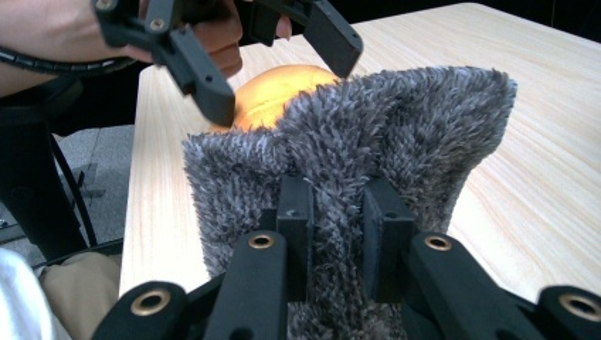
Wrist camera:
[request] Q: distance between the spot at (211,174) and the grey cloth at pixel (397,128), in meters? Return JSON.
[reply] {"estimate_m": 0.055}
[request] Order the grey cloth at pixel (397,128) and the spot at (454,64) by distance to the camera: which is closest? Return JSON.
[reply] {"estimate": "grey cloth at pixel (397,128)"}
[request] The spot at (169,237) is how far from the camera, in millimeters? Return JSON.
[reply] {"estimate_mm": 232}
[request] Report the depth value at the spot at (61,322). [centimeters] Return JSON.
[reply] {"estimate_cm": 26.6}
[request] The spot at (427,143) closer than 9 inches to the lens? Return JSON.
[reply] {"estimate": true}
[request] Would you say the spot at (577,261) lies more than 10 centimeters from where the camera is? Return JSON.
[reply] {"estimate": true}
